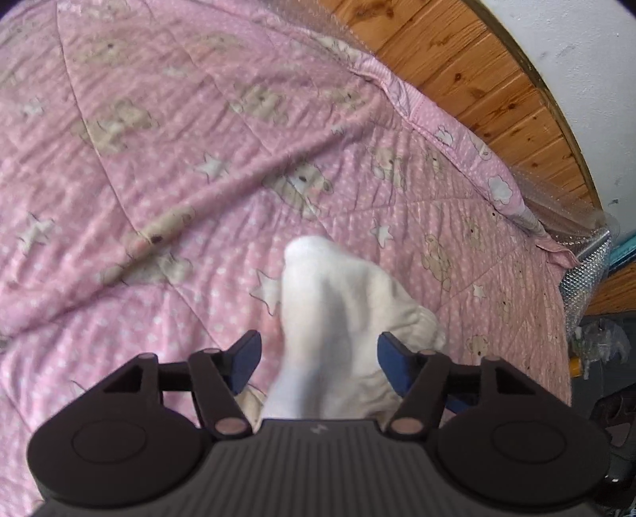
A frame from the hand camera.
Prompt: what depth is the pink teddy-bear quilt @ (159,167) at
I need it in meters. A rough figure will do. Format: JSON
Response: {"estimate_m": 0.17}

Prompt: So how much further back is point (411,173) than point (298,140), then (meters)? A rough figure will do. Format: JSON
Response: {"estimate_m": 0.09}

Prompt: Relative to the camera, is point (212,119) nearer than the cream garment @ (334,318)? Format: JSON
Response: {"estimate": false}

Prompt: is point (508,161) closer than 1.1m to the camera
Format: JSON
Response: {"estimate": true}

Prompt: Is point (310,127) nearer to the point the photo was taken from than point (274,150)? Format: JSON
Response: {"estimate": false}

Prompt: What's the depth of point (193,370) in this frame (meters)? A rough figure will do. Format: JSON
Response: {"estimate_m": 0.09}

